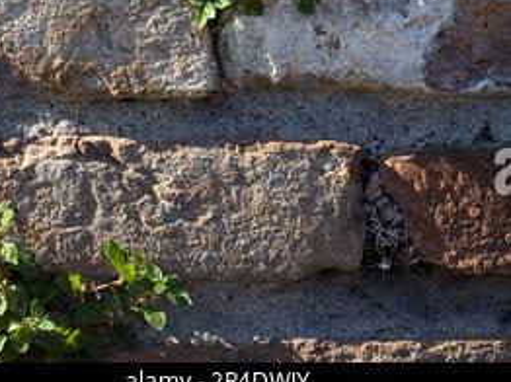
what is distance of the dark hole in wall at column 385, row 225 to the camera
~1.24 m

Estimate the dark hole in wall at column 385, row 225's real width, not how big it looks in the image.
~0.02 m

I need the length of the dark hole in wall at column 385, row 225.
~0.06 m

